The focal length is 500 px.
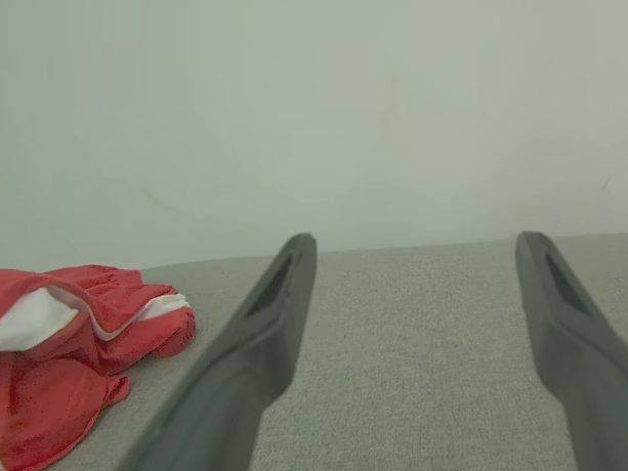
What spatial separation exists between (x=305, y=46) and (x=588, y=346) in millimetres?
563

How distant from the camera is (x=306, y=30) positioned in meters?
0.576

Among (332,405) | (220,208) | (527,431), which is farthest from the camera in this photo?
(220,208)

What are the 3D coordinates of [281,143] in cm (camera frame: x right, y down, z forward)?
(-3.8, -11.3, 63.0)

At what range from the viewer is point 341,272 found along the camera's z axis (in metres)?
0.454

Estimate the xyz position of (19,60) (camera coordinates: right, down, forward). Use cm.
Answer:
(-34.2, -20.6, 64.5)

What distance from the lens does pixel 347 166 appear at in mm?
626

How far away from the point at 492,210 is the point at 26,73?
589 mm

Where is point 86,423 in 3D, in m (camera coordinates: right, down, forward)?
(-0.135, 0.113, 0.324)

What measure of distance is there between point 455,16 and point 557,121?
175mm

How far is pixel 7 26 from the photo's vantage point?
0.632 metres

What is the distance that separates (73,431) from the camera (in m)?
0.315

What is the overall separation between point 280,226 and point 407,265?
26.4cm

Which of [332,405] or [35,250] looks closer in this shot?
[332,405]

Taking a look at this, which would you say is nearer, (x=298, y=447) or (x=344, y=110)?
(x=298, y=447)

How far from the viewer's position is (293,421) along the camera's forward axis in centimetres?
29.3

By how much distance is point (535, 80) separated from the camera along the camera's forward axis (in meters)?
0.549

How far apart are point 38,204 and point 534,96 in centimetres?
64.6

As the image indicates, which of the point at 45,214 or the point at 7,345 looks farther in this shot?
the point at 45,214

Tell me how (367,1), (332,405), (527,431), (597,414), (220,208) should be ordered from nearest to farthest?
(597,414) → (527,431) → (332,405) → (367,1) → (220,208)

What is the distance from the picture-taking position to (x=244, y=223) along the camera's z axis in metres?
0.679

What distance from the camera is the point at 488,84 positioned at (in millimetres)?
560

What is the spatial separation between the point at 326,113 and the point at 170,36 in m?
0.195
